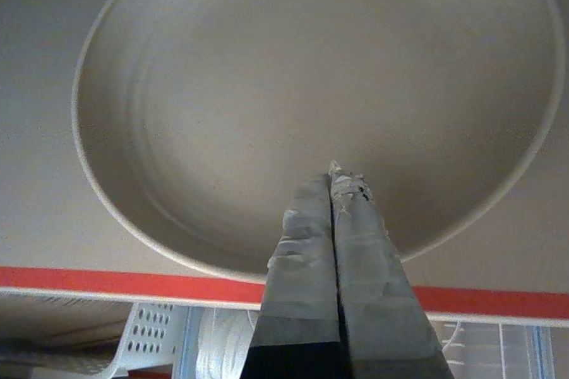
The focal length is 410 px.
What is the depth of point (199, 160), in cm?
19.1
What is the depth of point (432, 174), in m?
0.169
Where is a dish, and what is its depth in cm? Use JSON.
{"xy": [281, 91], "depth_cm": 20.2}
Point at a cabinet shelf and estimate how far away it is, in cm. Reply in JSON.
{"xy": [48, 279], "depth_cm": 18.6}
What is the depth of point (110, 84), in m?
0.195
